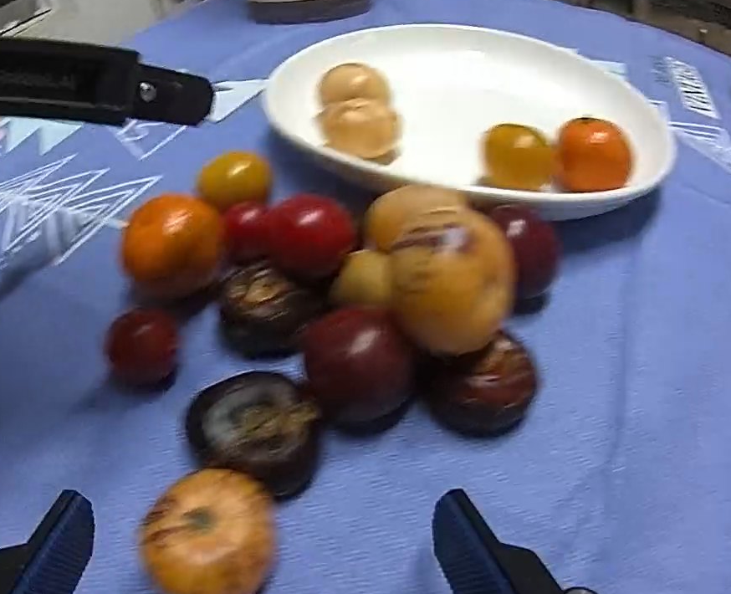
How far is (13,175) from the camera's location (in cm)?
33.6

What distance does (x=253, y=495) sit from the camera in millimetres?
132

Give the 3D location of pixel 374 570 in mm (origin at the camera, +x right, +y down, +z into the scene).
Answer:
(5, 81, 139)

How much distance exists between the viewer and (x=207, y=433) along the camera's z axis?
0.153 metres

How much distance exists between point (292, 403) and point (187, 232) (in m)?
0.089

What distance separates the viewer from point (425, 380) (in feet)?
0.580

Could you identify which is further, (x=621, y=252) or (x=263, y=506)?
(x=621, y=252)

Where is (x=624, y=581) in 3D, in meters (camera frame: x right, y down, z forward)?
(0.089, 0.085, 0.132)

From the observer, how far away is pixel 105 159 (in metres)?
0.332

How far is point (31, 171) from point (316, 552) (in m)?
0.360

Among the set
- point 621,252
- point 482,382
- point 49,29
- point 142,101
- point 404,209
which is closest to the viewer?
point 142,101

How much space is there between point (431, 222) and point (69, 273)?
0.645 feet

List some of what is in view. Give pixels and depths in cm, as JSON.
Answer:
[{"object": "orange-tan fruit", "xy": [207, 538], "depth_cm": 11.9}]

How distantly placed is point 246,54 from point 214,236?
1.114 ft

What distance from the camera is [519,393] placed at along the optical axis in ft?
0.542

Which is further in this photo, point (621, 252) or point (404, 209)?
point (621, 252)

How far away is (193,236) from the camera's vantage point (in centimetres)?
20.4

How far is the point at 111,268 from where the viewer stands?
9.49 inches
